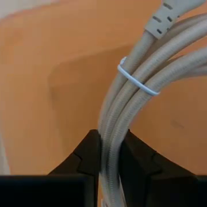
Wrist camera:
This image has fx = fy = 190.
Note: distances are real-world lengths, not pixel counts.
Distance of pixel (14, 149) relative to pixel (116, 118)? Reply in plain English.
They're about 98 mm apart.
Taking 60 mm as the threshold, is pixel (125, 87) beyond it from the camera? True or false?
True
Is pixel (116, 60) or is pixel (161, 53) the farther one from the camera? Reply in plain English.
Pixel (116, 60) is more distant.
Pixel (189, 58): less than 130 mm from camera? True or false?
True
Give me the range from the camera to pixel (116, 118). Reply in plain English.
88 mm or so.
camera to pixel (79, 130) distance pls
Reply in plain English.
Around 142 mm.
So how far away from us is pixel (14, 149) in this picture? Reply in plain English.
142 mm.
